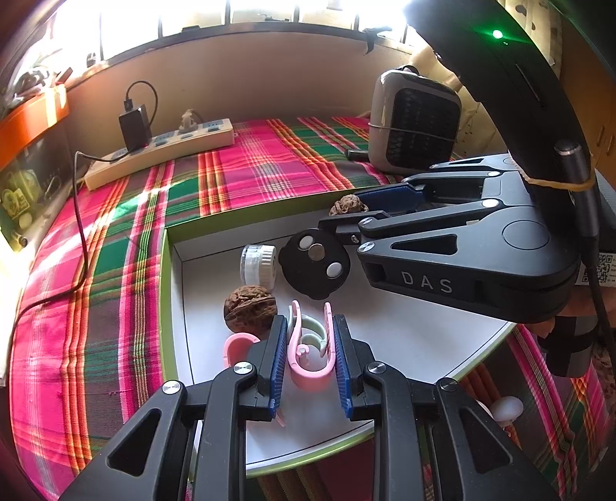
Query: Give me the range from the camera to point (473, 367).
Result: 9 cm.
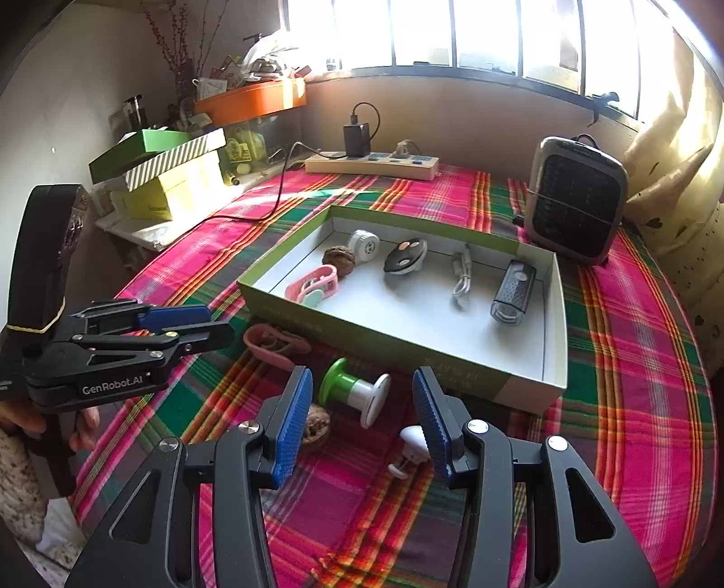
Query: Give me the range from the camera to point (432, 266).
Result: 26 cm.
